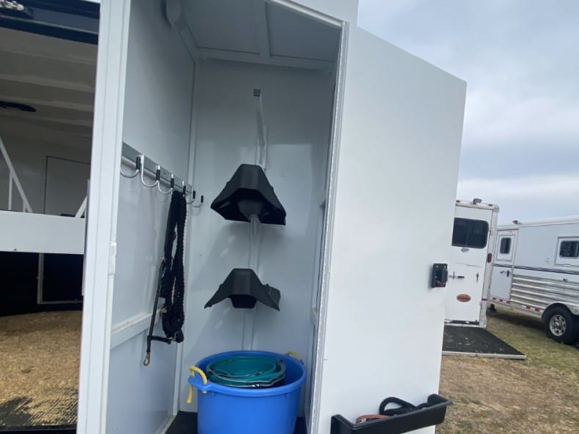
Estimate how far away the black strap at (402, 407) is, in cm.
136.9
